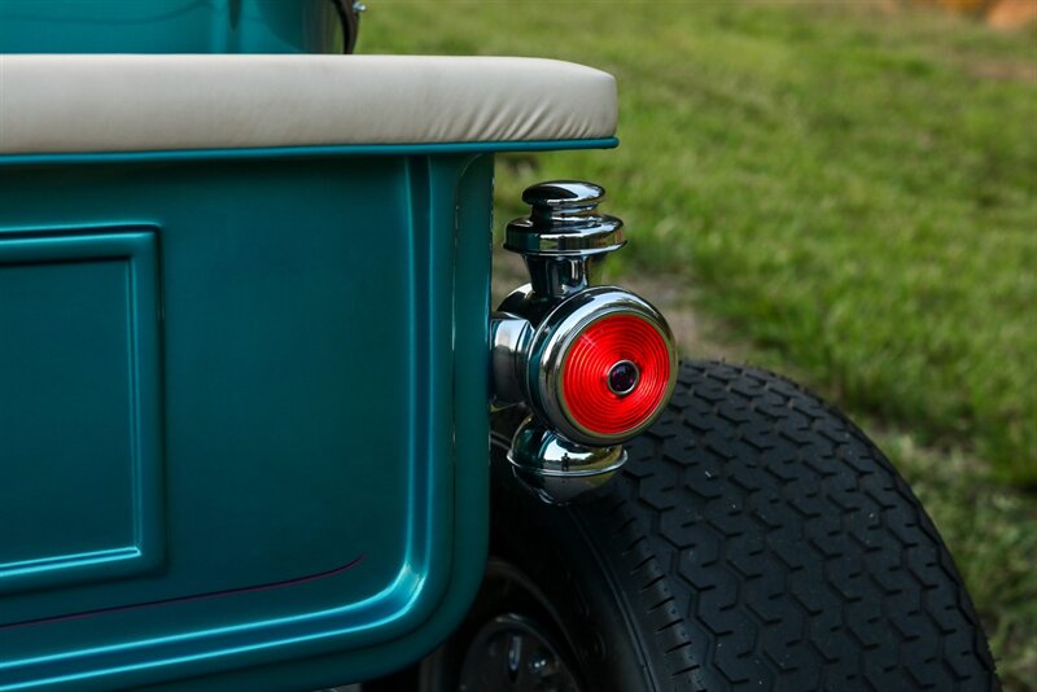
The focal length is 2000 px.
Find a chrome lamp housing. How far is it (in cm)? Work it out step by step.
Position in the image: (554, 337)
Edges: (567, 182), (569, 500)
Size in pixels = sqrt((569 - 567)^2 + (500 - 182)^2) = 318 px
Physical size: about 22.5 cm
Depth = focal length * physical size / size in pixels = 2000 * 22.5 / 318 = 141.5 cm
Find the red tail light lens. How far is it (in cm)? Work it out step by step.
Position in the image: (616, 375)
Edges: (587, 429), (643, 319)
Size in pixels = sqrt((643 - 587)^2 + (429 - 319)^2) = 123 px
Physical size: about 8.6 cm
Depth = focal length * physical size / size in pixels = 2000 * 8.6 / 123 = 139.8 cm
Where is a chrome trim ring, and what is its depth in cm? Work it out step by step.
Position in the image: (560, 345)
Edges: (551, 425), (621, 289)
Size in pixels = sqrt((621 - 551)^2 + (425 - 289)^2) = 153 px
Physical size: about 10.6 cm
Depth = focal length * physical size / size in pixels = 2000 * 10.6 / 153 = 138.6 cm
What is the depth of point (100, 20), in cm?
143.3
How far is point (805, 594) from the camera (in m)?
1.453
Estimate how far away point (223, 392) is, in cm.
133.8
